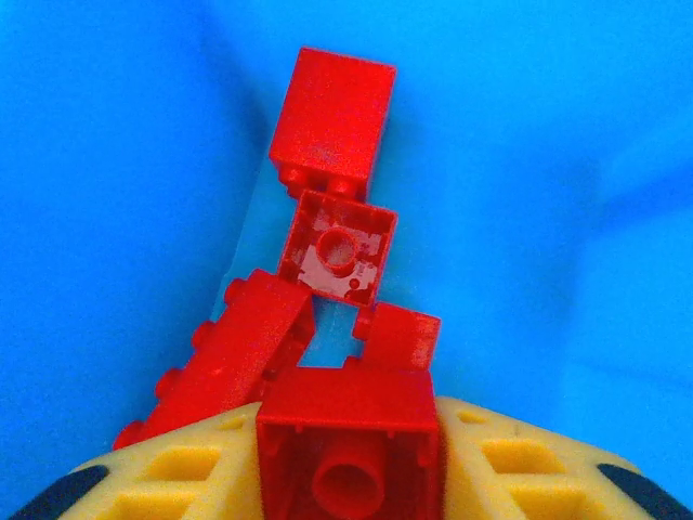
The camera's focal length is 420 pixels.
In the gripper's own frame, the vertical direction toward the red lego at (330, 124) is up.
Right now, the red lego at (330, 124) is 86 millimeters from the gripper tips.
